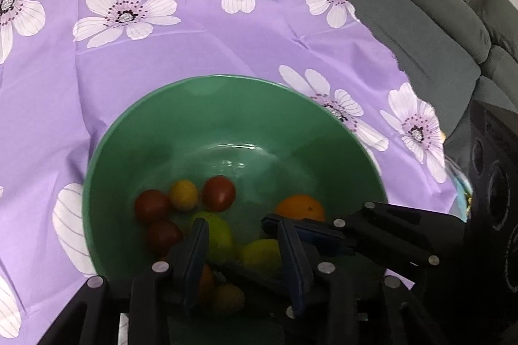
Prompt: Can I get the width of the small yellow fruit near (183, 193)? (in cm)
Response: 2.5cm

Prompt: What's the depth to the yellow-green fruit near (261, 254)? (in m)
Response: 0.147m

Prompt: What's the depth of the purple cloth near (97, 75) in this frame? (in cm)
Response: 23.6cm

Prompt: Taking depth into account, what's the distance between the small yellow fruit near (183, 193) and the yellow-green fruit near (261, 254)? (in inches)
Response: 3.0in

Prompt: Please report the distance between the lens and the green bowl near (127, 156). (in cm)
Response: 14.3cm

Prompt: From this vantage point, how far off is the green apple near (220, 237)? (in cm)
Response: 15.0cm

